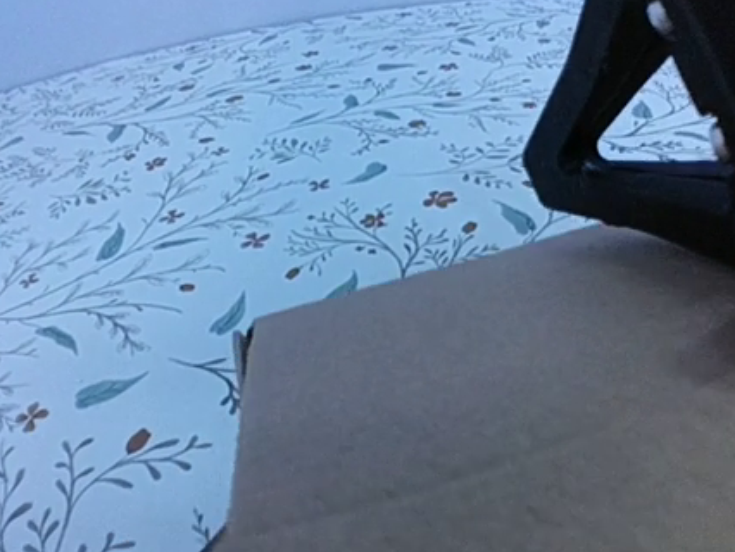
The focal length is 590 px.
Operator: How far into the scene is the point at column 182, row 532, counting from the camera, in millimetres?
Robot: The camera is 163 mm from the point at column 182, row 532.
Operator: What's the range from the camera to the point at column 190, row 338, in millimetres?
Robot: Approximately 232 mm.
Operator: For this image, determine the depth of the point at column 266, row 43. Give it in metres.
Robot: It's 0.564 m away.
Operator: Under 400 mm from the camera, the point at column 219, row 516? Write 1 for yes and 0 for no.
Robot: 1
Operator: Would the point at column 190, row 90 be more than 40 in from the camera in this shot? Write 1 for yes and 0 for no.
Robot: 0
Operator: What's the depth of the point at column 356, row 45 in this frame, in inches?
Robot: Approximately 20.4 in.
